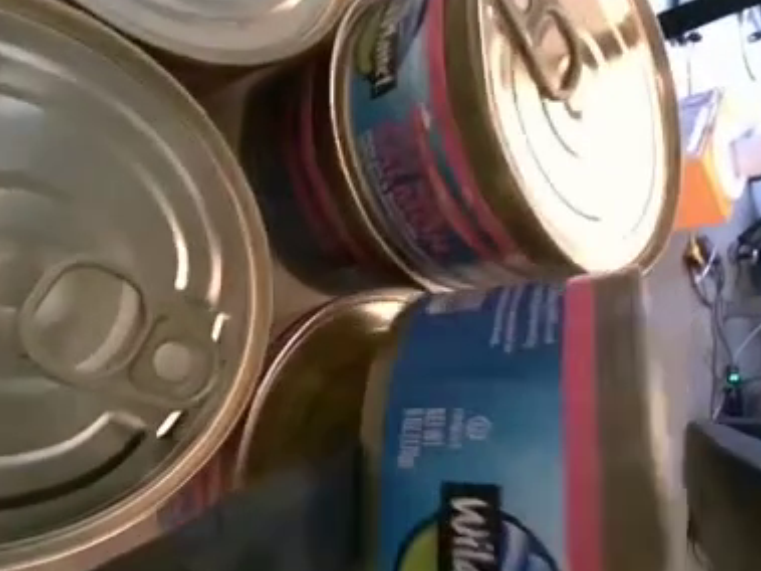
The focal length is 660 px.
end effector tip to the tin seen at <492, 485> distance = 24 mm.
